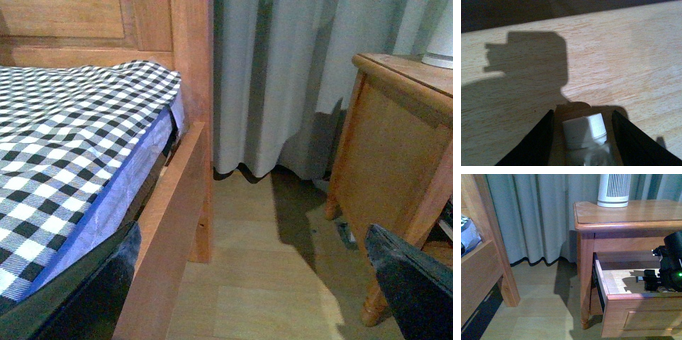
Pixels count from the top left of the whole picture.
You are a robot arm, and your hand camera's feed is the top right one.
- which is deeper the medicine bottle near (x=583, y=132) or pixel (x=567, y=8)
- Pixel (x=567, y=8)
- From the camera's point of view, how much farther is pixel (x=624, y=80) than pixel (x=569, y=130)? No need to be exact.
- 1 inch
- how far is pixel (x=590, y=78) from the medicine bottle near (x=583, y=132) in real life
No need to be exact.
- 2 inches
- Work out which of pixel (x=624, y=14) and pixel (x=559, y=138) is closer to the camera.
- Pixel (x=559, y=138)
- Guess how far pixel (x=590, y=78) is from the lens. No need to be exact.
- 4 inches
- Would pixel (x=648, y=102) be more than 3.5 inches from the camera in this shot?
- Yes
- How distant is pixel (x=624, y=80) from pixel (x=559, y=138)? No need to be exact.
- 3 inches
